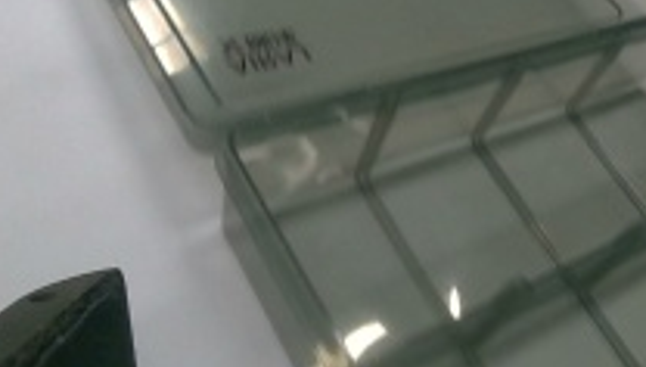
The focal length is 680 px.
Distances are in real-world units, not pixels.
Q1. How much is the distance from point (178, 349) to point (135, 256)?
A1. 2.9 centimeters

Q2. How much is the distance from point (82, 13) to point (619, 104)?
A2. 20.2 centimeters

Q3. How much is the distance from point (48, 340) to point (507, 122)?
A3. 20.1 centimeters

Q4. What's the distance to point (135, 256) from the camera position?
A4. 18.7 centimeters

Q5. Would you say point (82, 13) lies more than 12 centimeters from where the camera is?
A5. yes

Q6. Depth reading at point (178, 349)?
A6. 17.5 centimeters

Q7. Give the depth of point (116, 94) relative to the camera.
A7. 21.7 centimeters

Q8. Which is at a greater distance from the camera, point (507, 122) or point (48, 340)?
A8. point (507, 122)

